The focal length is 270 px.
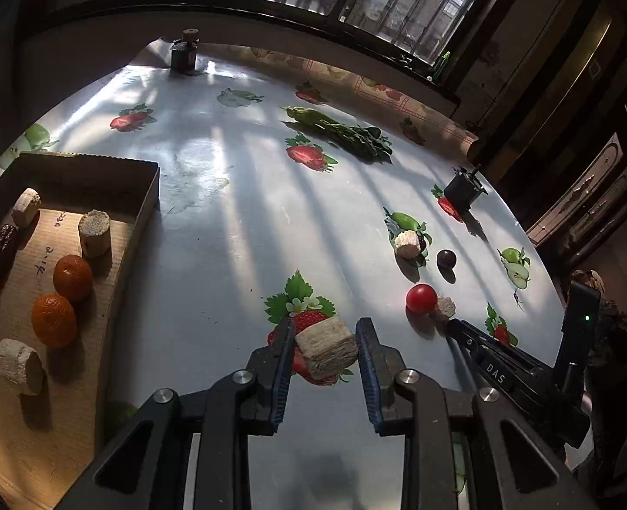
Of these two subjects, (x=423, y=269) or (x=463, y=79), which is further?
(x=463, y=79)

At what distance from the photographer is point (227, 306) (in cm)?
18.8

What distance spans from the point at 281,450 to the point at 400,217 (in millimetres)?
300

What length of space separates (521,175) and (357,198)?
1.319 meters

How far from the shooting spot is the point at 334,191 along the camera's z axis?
316mm

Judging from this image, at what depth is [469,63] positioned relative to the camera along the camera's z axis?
0.916 meters

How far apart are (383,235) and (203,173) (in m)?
0.212

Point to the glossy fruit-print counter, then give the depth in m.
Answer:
(240, 232), 0.232 m

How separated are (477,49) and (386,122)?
39.25 inches

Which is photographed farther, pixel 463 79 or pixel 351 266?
pixel 463 79

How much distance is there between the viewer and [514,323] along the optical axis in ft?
0.991

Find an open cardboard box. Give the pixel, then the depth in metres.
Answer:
(142, 206), 0.167 metres

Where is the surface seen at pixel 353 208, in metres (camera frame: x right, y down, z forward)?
(0.047, -0.054, 0.310)

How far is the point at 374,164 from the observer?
402mm

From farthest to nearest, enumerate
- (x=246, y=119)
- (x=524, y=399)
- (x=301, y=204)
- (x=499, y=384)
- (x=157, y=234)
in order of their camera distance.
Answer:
(x=246, y=119)
(x=301, y=204)
(x=157, y=234)
(x=499, y=384)
(x=524, y=399)

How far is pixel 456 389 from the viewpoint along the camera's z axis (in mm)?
209

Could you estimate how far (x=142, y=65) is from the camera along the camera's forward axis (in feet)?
1.213

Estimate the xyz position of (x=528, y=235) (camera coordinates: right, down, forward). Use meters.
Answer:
(2.251, -0.208, 2.140)

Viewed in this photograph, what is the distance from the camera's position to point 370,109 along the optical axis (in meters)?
0.550
